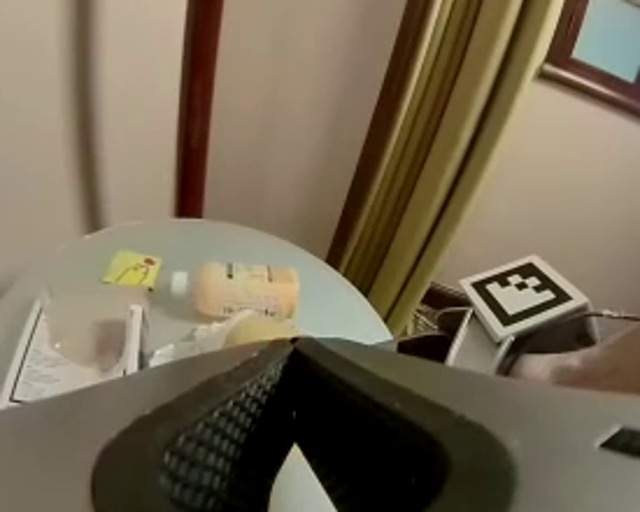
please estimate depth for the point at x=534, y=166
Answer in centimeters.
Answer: ~100.4 cm
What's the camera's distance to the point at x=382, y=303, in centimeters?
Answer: ~110.3 cm
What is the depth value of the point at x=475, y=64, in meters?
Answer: ~0.671 m
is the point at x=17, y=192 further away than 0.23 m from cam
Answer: yes
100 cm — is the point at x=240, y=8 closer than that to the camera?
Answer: yes
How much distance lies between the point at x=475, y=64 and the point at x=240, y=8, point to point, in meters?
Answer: ~0.590 m
